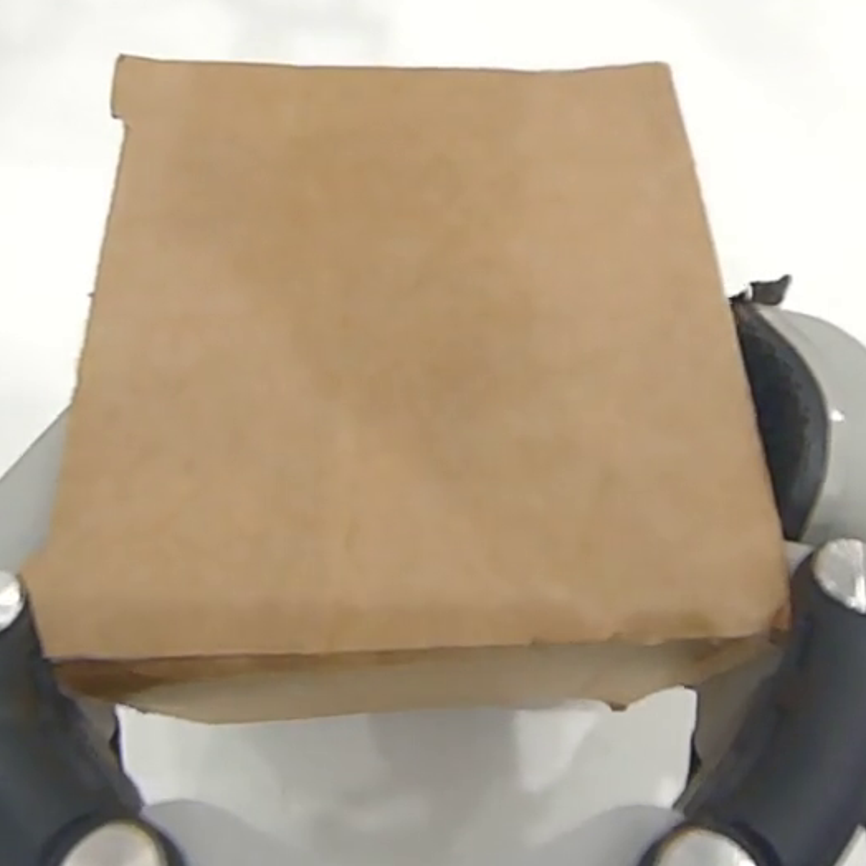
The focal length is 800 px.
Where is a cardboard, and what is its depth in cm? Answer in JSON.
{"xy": [410, 422], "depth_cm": 8.9}
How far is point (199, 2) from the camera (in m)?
0.239
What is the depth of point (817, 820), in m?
0.061
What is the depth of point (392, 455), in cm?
8.7
